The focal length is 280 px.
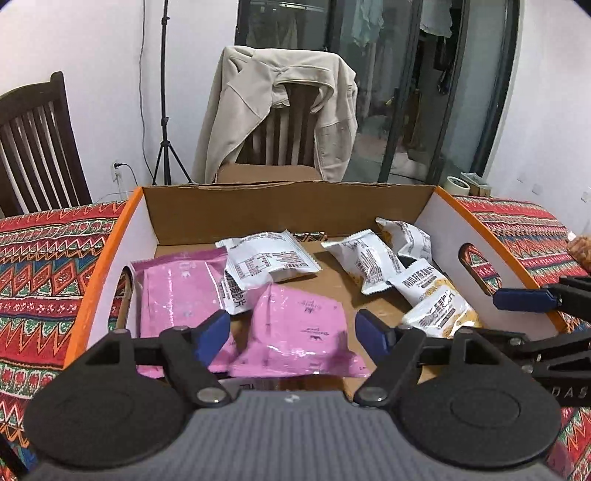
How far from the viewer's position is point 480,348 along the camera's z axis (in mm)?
72

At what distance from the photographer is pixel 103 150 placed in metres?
0.86

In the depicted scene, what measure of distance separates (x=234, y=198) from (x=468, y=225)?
9.07 inches

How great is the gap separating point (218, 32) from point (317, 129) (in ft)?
2.77

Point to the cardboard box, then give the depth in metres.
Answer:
(287,207), 0.260 metres

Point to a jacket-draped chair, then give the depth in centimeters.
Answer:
[280,110], 87.2 centimeters

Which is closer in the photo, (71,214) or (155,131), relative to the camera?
(71,214)

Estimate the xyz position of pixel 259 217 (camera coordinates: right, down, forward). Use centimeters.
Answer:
(-3.2, -2.8, 25.9)

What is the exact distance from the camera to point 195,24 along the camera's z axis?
0.97 metres

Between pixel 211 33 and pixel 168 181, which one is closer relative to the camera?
pixel 211 33

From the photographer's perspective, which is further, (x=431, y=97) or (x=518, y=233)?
(x=431, y=97)

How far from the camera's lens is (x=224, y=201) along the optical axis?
0.791 feet

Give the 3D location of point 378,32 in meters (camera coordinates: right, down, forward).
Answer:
(0.664, -1.662, 1.594)

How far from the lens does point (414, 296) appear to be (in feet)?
0.70

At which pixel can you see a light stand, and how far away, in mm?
[164,110], 1155 mm

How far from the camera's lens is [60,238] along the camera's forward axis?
242 mm

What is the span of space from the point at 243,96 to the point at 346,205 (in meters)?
0.71

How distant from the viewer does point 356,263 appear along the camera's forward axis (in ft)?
0.78

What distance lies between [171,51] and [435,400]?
1506 mm

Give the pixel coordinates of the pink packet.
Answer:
(300, 332)

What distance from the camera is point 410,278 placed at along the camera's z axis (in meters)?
0.23
